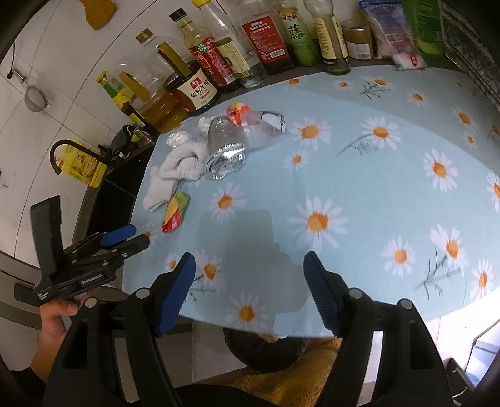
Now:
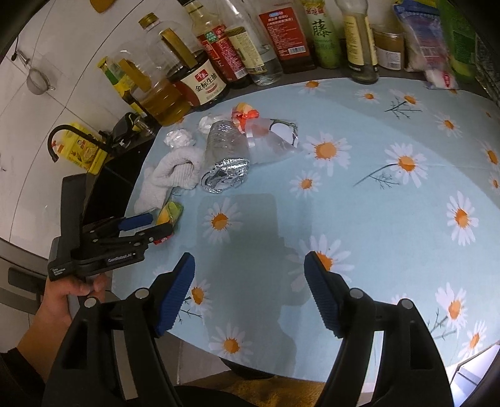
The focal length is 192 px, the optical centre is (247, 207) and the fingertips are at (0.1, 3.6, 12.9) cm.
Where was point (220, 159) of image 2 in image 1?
[222, 145]
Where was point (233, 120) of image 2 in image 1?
[228, 116]
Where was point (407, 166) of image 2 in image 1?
[382, 134]
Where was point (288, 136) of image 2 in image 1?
[277, 123]
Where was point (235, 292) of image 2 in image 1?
[245, 261]
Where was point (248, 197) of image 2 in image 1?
[248, 178]
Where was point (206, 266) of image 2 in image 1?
[216, 244]
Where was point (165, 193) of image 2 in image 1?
[172, 186]
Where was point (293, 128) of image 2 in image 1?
[280, 117]
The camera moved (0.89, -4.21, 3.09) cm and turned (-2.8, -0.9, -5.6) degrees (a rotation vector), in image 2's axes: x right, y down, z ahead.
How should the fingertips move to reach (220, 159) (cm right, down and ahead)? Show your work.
Match in image 1: (222, 145)
Lens distortion: too large to triangulate
Depth ≈ 20.5 cm
Right of the camera ≈ -2.9 cm
Down from the camera ≈ -5.3 cm
Offset = (right, down, depth) - fingertips = (-2.9, -5.3, 20.5) - (0.1, 3.6, 12.9) = (-3.0, -8.9, 7.6) cm
Between the fingers? no
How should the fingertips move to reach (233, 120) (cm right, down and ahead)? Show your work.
Match in image 1: (228, 116)
Lens distortion: too large to triangulate
Depth ≈ 25.8 cm
Right of the camera ≈ -2.1 cm
Down from the camera ≈ -12.6 cm
Offset = (right, down, depth) - fingertips = (-2.1, -12.6, 25.8) - (0.1, 3.6, 12.9) = (-2.2, -16.2, 12.9) cm
Between the fingers? no
